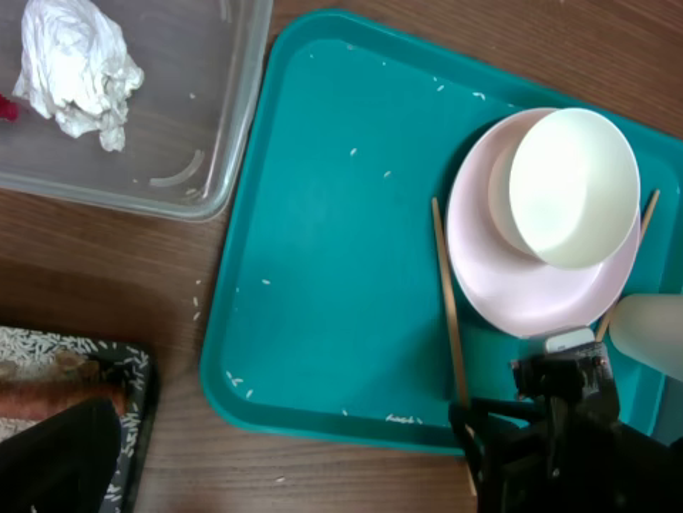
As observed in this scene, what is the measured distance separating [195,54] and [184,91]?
0.03 meters

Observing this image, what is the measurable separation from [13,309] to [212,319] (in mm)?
126

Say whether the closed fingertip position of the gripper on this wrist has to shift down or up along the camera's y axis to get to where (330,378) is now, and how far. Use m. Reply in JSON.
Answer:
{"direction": "down", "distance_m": 0.059}

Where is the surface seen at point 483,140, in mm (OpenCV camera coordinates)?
(107, -87, 348)

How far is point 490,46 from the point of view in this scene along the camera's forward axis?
0.37 meters

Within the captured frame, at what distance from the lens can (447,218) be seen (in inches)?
13.99

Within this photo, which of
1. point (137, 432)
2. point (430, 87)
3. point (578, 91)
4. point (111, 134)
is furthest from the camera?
point (578, 91)

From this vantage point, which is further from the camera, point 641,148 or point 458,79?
point 641,148

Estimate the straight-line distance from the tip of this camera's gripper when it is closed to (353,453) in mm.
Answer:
297

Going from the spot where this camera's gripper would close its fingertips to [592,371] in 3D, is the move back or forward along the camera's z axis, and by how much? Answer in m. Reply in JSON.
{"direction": "forward", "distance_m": 0.164}

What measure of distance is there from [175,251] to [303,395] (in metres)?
0.14

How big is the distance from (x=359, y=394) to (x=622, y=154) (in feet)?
0.90

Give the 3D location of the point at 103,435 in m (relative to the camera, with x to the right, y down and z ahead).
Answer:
(-0.046, 0.035, 0.089)

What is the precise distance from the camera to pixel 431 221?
0.36 meters

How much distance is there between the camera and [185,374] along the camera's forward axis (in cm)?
32.6

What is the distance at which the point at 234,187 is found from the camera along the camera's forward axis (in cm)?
32.2

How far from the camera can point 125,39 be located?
0.30 meters

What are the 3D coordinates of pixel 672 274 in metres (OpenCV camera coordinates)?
(0.309, 0.017, 0.428)

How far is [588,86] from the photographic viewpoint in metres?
0.40

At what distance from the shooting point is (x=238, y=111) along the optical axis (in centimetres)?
31.6

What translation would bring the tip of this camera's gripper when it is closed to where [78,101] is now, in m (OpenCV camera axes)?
(-0.146, -0.121, 0.163)

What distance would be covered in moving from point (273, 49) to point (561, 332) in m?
0.26

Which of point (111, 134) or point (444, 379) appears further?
point (444, 379)

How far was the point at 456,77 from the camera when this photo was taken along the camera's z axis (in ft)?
1.18

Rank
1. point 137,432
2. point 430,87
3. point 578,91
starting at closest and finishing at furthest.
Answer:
point 137,432, point 430,87, point 578,91

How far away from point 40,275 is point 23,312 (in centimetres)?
2.6

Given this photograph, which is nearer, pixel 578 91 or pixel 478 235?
pixel 478 235
